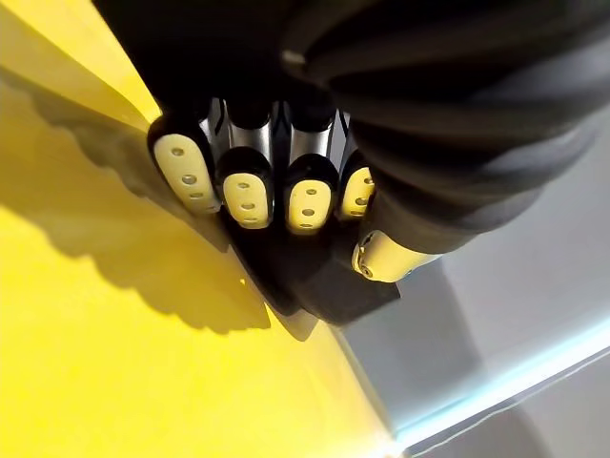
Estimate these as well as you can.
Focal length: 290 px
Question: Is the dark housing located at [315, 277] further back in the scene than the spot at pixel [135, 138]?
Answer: Yes

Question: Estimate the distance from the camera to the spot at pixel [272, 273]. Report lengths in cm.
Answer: Its depth is about 11.2 cm.

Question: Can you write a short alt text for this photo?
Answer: Close view of a black robotic hand with pale yellow fingertip pads, beside a bright yellow surface with shadows across it.

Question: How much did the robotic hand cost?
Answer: The photo doesn't show what the hand cost, so I can't tell.

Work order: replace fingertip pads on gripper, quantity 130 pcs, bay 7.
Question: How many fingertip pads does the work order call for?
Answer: The work order calls for 130 pcs.

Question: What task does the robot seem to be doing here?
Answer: No clear task can be made out, as the hand just seems to be held near a yellow surface without clearly working on anything.

